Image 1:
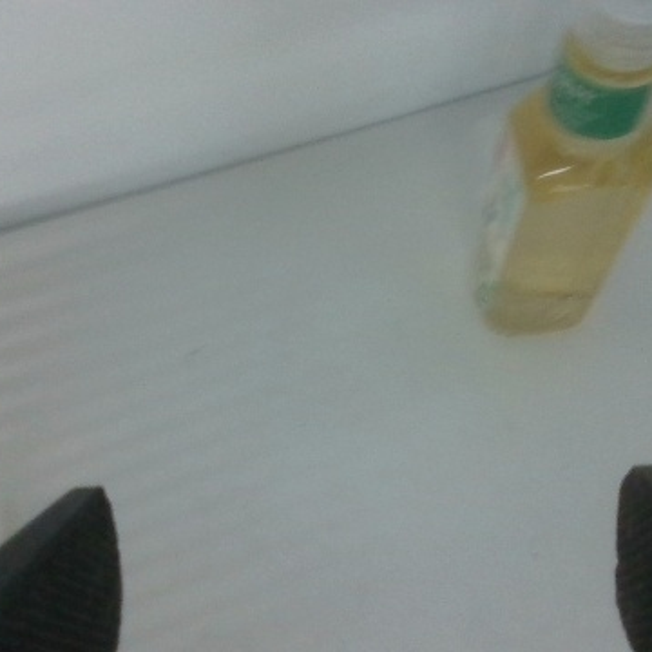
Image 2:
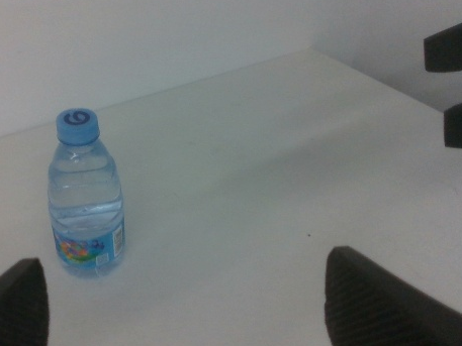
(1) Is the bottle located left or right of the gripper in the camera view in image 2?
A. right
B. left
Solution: B
